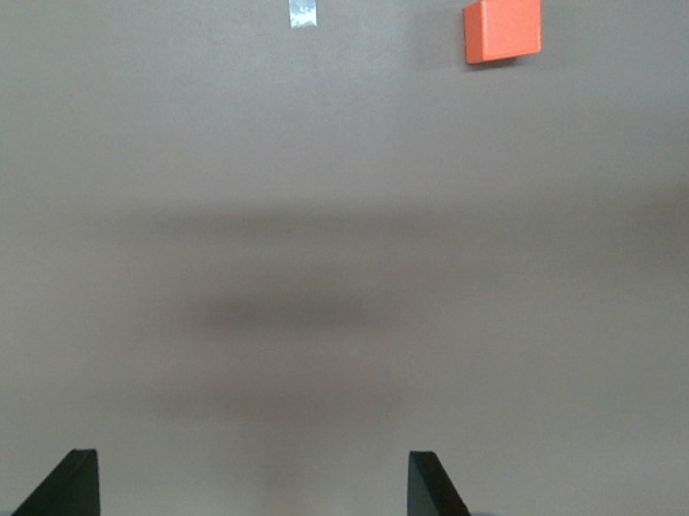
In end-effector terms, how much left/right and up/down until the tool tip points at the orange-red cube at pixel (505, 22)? Move 194 millimetres right and 242 millimetres up.
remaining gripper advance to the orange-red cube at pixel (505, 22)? 300 millimetres from the fingertips.
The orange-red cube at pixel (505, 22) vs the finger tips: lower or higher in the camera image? The orange-red cube at pixel (505, 22) is higher in the camera image.
